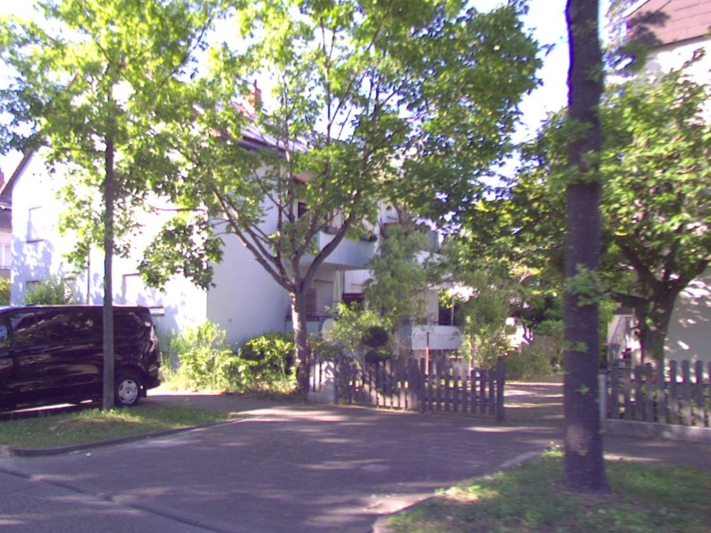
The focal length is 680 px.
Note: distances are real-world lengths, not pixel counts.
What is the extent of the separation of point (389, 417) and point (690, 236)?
4.88 m

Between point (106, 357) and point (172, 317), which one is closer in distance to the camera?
point (106, 357)

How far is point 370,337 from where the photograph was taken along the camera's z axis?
46.9 feet

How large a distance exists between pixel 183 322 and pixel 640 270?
1190 centimetres

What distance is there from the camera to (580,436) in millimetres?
9623

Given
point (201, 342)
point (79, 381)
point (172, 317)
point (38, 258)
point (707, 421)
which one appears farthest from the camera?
point (38, 258)

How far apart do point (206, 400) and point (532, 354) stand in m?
11.3

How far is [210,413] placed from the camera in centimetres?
1119

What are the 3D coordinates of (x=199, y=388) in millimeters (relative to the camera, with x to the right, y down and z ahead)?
(-3482, 2637, 14720)

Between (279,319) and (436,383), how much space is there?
421 inches

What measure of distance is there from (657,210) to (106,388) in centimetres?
981

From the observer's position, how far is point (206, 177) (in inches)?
481

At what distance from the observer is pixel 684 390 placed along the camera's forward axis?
9.70 meters

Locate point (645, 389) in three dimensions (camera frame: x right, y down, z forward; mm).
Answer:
(4192, 1768, 10592)

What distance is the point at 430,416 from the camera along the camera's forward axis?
11.2 metres

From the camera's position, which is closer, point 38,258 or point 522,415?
point 522,415

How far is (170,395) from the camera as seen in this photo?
46.4 feet

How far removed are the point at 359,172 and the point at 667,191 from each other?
544cm

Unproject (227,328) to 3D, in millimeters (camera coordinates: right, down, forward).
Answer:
(-3734, 1761, 19430)

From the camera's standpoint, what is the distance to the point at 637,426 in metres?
9.83

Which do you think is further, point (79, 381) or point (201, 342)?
point (201, 342)

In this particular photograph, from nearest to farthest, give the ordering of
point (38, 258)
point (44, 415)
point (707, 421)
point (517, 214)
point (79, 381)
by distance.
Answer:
point (707, 421)
point (44, 415)
point (79, 381)
point (517, 214)
point (38, 258)

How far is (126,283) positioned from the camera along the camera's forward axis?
21.0 metres
